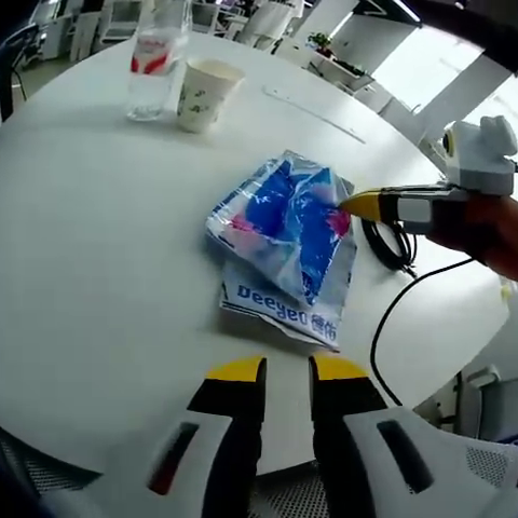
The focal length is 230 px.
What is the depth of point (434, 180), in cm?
87.8
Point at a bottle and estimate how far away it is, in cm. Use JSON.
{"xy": [155, 89], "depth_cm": 16.3}
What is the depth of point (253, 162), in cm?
24.7
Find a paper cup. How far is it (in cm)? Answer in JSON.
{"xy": [210, 81], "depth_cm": 16.4}
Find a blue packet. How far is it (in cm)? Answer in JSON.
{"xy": [280, 221], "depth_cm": 19.7}
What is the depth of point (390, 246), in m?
0.315
